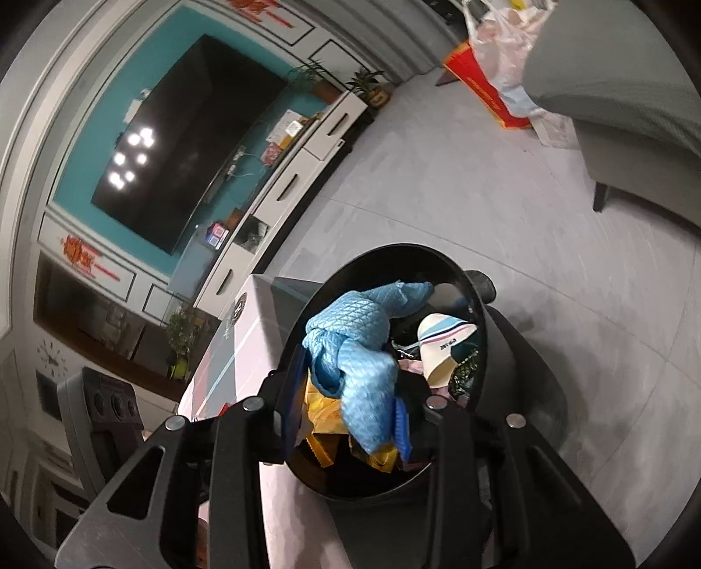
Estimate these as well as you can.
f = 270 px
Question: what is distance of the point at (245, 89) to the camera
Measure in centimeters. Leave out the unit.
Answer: 154.7

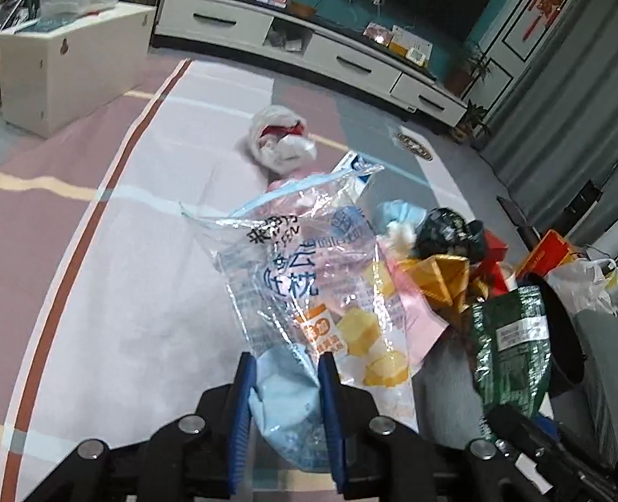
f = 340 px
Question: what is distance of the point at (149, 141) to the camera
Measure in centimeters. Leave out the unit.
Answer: 31.0

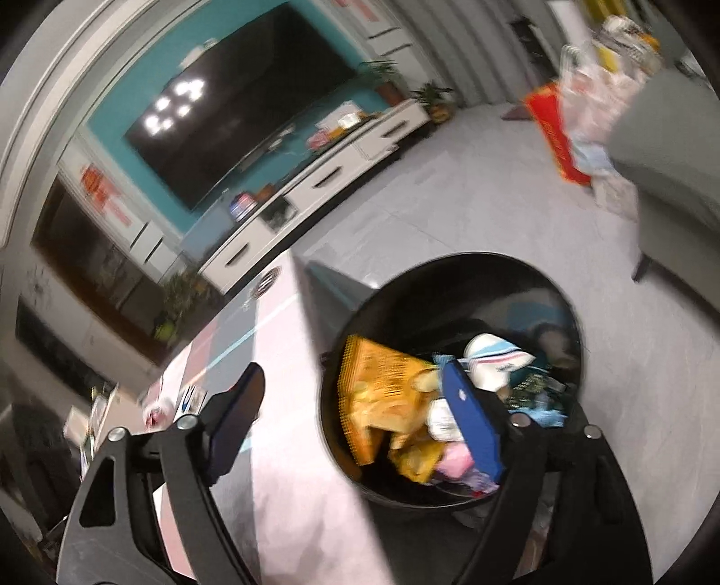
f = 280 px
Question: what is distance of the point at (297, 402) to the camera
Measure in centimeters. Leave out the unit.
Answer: 26.4

